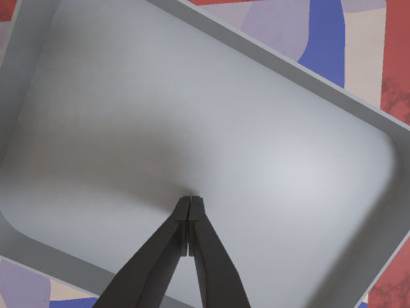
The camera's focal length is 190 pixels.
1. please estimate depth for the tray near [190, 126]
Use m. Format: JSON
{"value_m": 0.143}
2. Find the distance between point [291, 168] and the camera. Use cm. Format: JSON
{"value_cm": 14.8}
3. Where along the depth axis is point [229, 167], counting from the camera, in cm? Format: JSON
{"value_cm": 14.8}
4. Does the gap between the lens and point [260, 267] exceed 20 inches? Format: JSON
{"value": false}
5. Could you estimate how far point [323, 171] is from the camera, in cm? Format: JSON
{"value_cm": 14.8}
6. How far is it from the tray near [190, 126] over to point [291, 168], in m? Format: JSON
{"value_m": 0.084}
